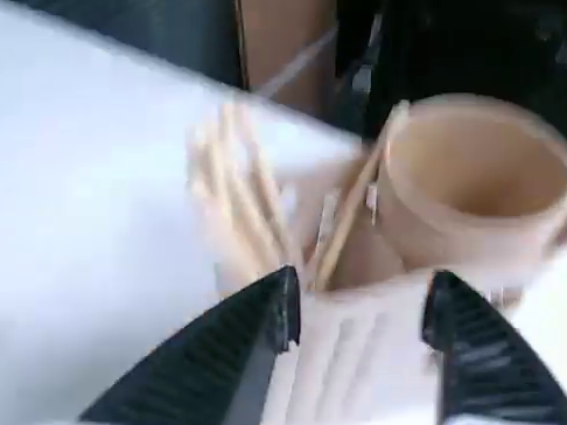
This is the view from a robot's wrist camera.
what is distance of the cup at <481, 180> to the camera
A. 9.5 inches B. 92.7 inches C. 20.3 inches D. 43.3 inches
A

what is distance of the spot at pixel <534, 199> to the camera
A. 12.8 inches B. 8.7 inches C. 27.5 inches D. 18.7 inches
B

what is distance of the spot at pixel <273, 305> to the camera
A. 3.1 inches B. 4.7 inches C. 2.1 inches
B

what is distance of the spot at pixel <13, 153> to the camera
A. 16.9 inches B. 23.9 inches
A

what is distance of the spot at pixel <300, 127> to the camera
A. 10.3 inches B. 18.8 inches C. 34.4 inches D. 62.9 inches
B

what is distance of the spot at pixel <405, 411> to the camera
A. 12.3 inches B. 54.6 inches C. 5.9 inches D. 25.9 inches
A

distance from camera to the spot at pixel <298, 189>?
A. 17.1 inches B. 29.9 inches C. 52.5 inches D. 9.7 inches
D

